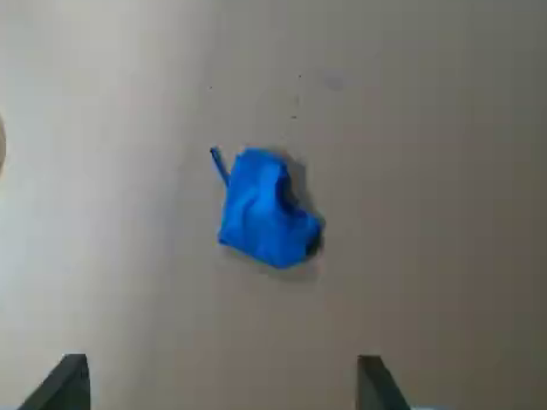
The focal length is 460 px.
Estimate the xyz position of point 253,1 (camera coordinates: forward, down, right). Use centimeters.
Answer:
(60.8, -27.5, -2.7)

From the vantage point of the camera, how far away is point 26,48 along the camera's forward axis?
23.28 inches

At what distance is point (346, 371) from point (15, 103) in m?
0.591

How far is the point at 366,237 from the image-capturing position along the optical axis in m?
0.640

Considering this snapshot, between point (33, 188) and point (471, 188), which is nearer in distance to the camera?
point (33, 188)

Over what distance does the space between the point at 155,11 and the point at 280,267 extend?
38.5cm

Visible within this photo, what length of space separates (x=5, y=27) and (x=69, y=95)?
0.125m

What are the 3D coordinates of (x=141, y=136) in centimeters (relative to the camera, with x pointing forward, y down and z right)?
(61.0, -9.4, -18.1)

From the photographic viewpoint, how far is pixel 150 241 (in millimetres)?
620

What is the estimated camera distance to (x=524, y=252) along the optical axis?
2.156 ft

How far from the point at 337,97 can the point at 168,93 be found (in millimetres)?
232

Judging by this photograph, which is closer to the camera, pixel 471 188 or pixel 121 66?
pixel 121 66

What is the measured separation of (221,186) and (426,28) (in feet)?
1.163

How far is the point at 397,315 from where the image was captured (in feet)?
2.135

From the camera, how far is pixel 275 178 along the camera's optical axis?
58.0 cm

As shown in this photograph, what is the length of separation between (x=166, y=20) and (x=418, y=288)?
0.508 metres

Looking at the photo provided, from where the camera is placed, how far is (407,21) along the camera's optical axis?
0.624 m

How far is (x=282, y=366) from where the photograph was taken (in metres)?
0.644

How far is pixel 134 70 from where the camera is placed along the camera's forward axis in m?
0.603

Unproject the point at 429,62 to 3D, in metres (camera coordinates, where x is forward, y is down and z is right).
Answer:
(0.630, -0.196, 0.213)
